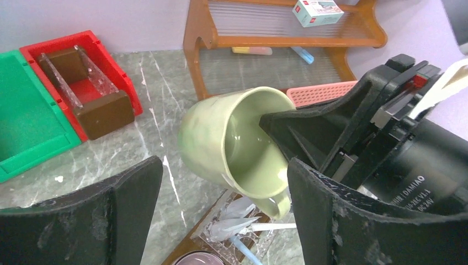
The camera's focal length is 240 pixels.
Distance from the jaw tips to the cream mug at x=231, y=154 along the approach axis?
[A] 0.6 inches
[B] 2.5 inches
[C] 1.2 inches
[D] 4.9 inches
[B]

